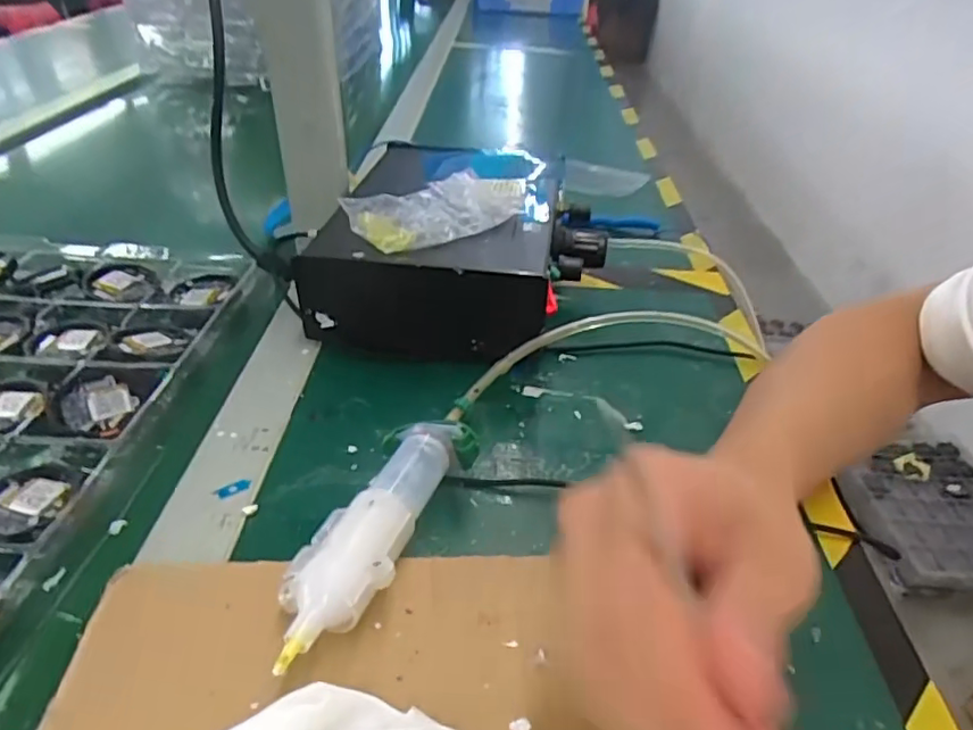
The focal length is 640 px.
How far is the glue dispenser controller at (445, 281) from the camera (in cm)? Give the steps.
Endpoints: (293, 258), (549, 258)
Actual size ≈ 19.2 cm
Size in the image = 549 - 293 = 256 px
Distance from the camera = focal length * actual size / size in the image = 640 * 19.2 / 256 = 48.0 cm
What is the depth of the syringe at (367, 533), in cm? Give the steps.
Endpoints: (460, 434), (278, 656)
Actual size ≈ 12.3 cm
Size in the image = sqrt((460 - 278)^2 + (656 - 434)^2) = 287 px
Distance from the camera = focal length * actual size / size in the image = 640 * 12.3 / 287 = 27.4 cm
